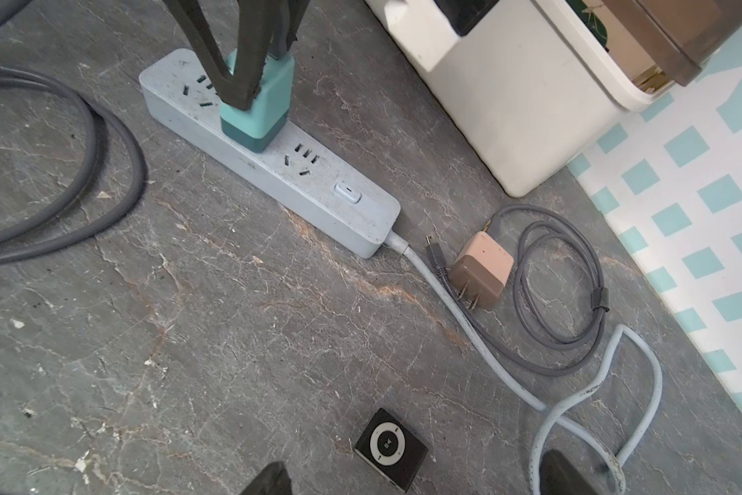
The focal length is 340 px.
From the wrist camera's view, which side of the long grey power strip faces away from the gripper: right or left?
Answer: left
Rotate the picture so its left edge becomes the top. Is the long grey power strip now above or below the brown plug adapter?
Answer: above
For an observer opposite the camera and looking at it, does the teal charger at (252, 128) appear to the left of the brown plug adapter?
Answer: no
If you crop this photo from the bottom edge upward, is the teal charger the last of the two to be cut away, compared with the brown plug adapter?
Answer: yes
Imagine wiping the image blank with a sideways stroke beginning at the right border. Does the teal charger vanish ahead of the centre point?
Answer: no
If a level laser beam moves upward across the image from its bottom, which of the brown plug adapter or the long grey power strip does it cross first?
Answer: the brown plug adapter
